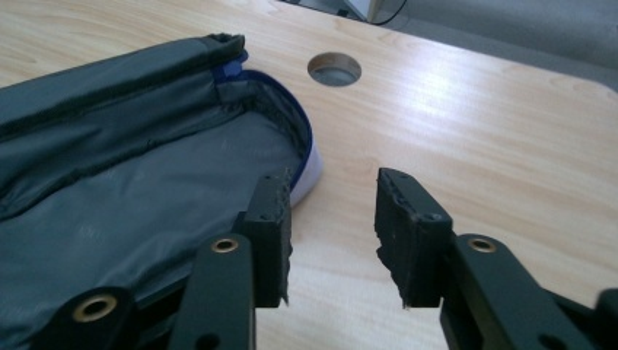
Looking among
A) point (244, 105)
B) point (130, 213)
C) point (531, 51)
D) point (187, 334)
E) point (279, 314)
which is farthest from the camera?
point (531, 51)

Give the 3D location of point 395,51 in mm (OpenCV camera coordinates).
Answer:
(86, -121, 309)

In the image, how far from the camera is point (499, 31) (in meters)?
1.38

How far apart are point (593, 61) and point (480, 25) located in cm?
48.8

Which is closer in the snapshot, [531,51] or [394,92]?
[394,92]

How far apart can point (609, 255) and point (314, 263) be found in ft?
0.61

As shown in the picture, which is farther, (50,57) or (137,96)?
(50,57)

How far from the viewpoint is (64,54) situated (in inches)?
11.41

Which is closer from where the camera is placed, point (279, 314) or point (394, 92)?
point (279, 314)

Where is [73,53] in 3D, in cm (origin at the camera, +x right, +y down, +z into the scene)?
(-21.8, -11.4, 29.2)

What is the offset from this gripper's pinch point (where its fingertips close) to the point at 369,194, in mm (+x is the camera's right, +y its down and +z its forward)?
(34, 5, 105)

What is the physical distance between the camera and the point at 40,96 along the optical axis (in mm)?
202

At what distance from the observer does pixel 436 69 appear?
0.30m

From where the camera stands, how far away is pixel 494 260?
2.56 inches

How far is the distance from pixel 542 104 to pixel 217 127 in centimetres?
27.6

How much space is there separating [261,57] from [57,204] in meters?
0.20

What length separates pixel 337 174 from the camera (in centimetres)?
22.6

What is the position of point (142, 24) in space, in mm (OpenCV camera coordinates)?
(-169, -155, 321)

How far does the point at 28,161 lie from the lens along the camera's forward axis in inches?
7.76

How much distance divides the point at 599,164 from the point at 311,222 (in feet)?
0.74

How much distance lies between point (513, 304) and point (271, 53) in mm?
292

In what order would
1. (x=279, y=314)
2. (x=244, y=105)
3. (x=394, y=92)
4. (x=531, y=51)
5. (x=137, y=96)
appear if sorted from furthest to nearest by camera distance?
1. (x=531, y=51)
2. (x=394, y=92)
3. (x=244, y=105)
4. (x=137, y=96)
5. (x=279, y=314)

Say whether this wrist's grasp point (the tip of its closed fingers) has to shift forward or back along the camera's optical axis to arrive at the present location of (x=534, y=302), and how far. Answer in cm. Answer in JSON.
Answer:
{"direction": "back", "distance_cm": 5.9}

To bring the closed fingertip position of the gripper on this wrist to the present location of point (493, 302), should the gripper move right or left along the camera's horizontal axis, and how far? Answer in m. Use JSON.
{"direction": "right", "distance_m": 0.023}

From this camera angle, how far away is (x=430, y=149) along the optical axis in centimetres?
24.2

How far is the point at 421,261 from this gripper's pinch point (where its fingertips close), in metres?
0.04

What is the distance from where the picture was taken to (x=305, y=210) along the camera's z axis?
209 millimetres
